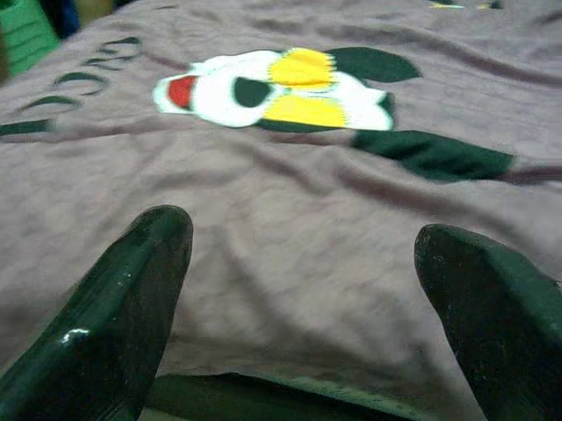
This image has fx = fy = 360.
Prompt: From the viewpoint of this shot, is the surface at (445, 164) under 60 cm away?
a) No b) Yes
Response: b

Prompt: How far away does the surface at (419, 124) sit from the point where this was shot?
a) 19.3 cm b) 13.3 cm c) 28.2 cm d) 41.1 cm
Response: c

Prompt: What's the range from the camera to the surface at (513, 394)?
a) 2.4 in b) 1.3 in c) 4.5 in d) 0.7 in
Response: a

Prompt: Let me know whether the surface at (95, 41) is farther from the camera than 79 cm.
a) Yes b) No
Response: b

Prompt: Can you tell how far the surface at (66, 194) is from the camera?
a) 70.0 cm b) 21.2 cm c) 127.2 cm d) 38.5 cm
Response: b

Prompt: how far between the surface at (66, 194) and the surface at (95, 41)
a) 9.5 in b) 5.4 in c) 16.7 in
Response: a

